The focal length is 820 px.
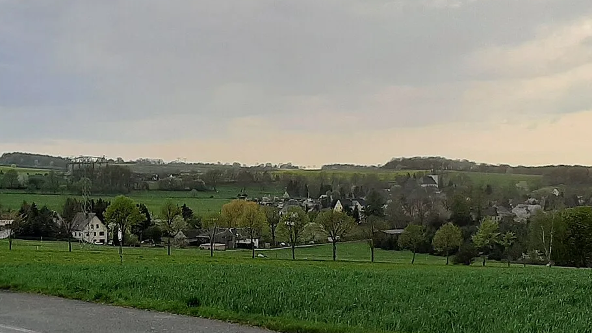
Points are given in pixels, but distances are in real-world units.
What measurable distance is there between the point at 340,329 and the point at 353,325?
0.67m

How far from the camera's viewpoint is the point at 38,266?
92.4 feet

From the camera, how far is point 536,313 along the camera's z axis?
1453 centimetres

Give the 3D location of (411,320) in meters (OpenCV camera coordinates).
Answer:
(1.80, 2.47, 13.23)

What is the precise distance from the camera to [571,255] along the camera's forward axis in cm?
8318

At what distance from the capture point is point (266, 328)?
514 inches

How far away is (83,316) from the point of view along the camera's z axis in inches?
559

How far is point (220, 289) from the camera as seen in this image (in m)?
17.5

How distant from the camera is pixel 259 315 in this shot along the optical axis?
1414 cm

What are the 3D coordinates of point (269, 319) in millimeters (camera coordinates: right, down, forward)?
(-450, 2554, 13522)

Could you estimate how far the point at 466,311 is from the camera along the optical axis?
47.1 ft

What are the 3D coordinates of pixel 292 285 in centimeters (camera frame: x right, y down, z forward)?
(-11, 273, 1866)

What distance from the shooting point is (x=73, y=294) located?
1824 centimetres
